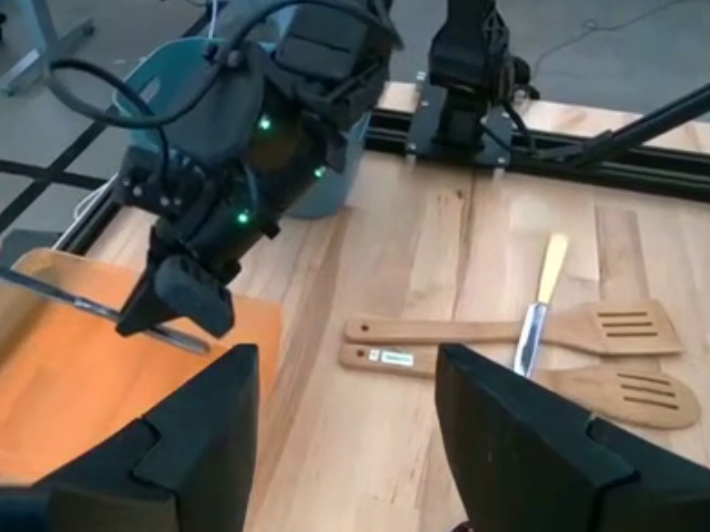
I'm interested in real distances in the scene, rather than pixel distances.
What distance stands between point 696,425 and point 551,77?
253.9cm

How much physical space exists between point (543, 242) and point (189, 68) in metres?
0.472

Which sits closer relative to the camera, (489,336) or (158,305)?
(158,305)

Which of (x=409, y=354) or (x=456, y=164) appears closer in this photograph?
(x=409, y=354)

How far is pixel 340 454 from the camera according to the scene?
46.6cm

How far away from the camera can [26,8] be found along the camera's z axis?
99.76 inches

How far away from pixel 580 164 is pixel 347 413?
1.429 feet

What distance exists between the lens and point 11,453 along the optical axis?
1.448 ft

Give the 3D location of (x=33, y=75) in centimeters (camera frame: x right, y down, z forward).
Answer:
(-146.8, -87.3, 254.7)

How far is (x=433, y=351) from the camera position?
0.542 m

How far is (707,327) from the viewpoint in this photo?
586 millimetres

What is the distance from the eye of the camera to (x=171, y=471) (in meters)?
0.060

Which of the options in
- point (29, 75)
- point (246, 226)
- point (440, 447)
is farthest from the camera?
point (29, 75)

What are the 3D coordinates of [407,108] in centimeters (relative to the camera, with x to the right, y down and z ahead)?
(7.1, -21.9, 82.6)

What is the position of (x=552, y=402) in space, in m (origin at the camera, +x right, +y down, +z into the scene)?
(0.027, 0.019, 0.083)

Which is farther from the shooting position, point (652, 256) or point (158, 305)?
point (652, 256)

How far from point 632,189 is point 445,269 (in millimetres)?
276

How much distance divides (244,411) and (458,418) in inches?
1.37

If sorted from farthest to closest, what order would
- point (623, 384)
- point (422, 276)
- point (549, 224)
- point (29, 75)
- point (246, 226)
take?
1. point (29, 75)
2. point (549, 224)
3. point (422, 276)
4. point (623, 384)
5. point (246, 226)

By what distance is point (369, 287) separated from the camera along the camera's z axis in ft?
1.958

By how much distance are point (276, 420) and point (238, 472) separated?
0.414 m

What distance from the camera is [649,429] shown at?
502 millimetres

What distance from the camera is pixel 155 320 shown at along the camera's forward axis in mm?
432
